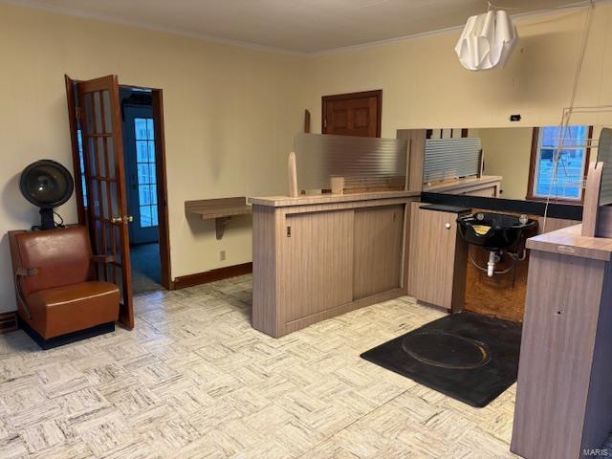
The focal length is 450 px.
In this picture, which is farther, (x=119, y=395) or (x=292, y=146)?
(x=292, y=146)

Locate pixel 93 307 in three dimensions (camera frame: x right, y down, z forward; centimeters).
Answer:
(-162, 59, 339)

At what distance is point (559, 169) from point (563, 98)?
23.9 inches

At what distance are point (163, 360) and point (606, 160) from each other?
9.79ft

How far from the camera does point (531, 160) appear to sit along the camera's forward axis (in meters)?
3.66

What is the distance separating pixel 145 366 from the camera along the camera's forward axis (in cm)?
310

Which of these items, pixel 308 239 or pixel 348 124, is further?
pixel 348 124

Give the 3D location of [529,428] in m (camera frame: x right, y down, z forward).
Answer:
(1.08, 0.96, 2.15)

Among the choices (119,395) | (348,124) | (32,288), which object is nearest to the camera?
(119,395)

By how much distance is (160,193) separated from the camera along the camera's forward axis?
463 cm

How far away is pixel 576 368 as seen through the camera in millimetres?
1965

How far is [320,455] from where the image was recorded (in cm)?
220

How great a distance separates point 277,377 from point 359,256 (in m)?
1.53

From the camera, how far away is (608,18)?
3.33 meters

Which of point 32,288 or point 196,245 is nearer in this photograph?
point 32,288

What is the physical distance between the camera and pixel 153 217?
6945mm

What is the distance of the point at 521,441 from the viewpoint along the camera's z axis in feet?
7.16

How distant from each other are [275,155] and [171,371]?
3168 mm

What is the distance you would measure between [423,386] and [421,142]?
237 cm

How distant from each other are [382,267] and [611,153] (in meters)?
2.37

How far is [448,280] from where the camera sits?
4.04 m

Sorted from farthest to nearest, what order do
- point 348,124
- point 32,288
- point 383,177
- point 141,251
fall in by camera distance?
point 141,251 → point 348,124 → point 383,177 → point 32,288

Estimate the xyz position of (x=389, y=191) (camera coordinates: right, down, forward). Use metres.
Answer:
(0.80, -0.36, 4.26)
